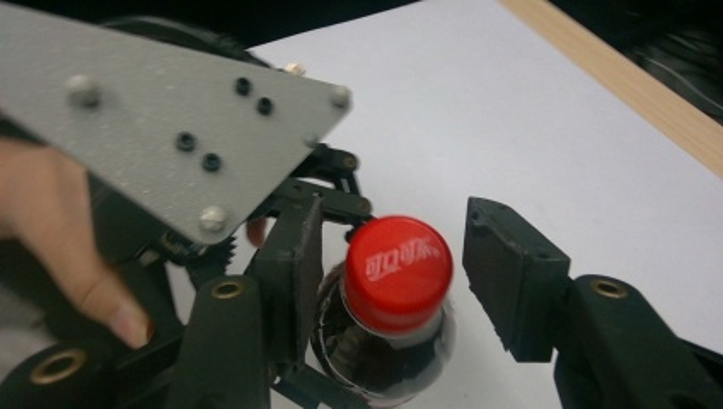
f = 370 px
the red cap located at x=398, y=278 how wide
Use inches. Leave out the unit.
=> 1.0
Along the viewing direction, how far away is the red cap located at x=398, y=278, in inches? Leave out the unit.
=> 3.4
